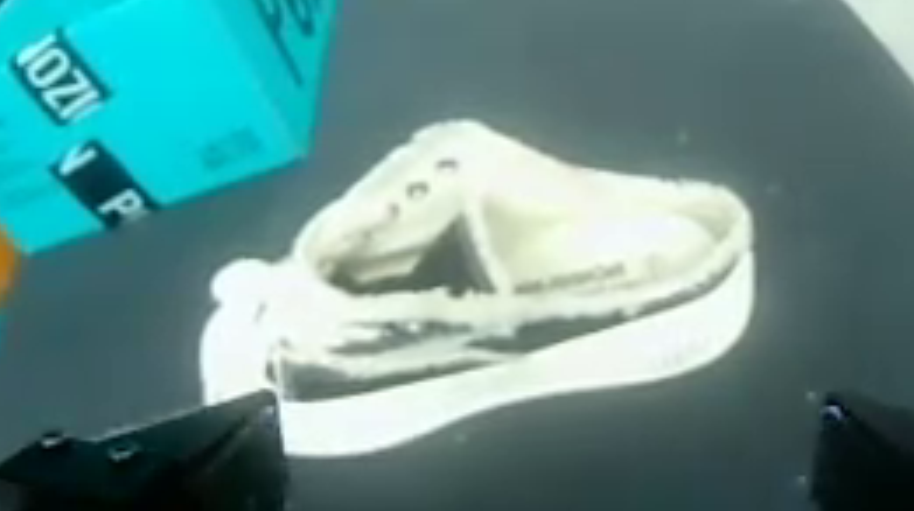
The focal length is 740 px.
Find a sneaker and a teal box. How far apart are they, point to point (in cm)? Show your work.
Sneaker: at (449, 309), depth ≈ 25.3 cm
Teal box: at (148, 75), depth ≈ 42.8 cm
Offset in the image plane ≈ 24.6 cm
Depth offset = 42.8 − 25.3 = 17.5 cm
Distance = √(offset in the image plane² + depth offset²) = √(24.6² + 17.5²) = 30.2 cm
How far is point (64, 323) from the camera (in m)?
0.433
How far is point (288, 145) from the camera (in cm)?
48.5
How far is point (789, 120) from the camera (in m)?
0.405
